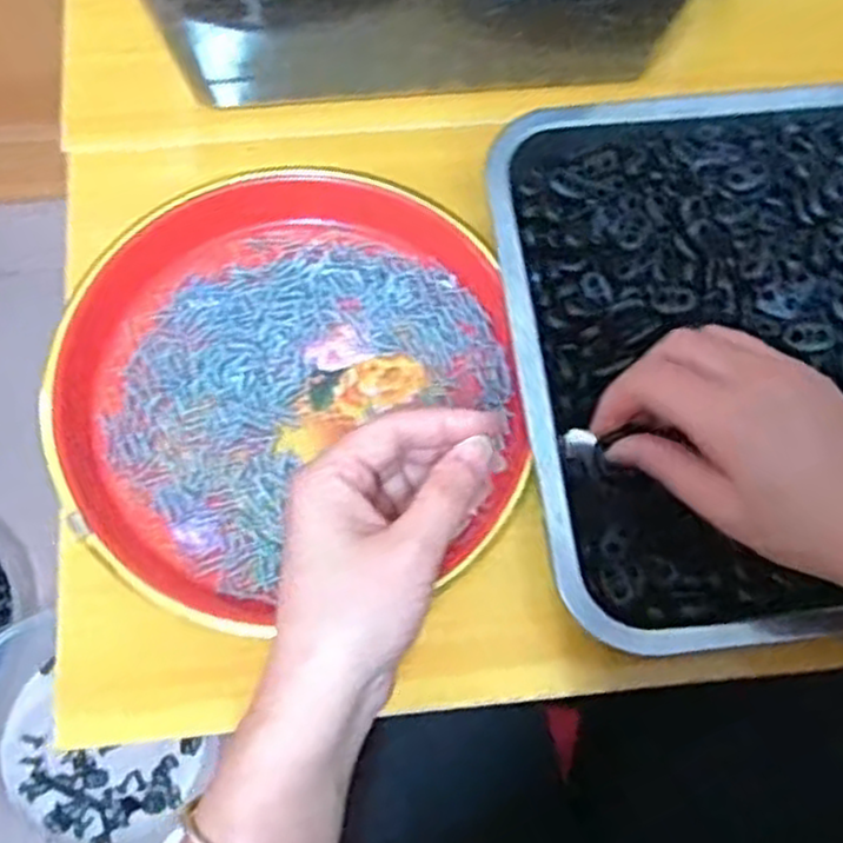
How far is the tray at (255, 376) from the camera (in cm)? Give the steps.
Opposite edges: (40, 413), (524, 413)
Real span ~ 22.9 cm
Span in the image = 524 - 40 = 484 px
Focal length ~ 900 px
Distance from the camera = focal length * real span / span in the image = 900 * 22.9 / 484 = 42.6 cm
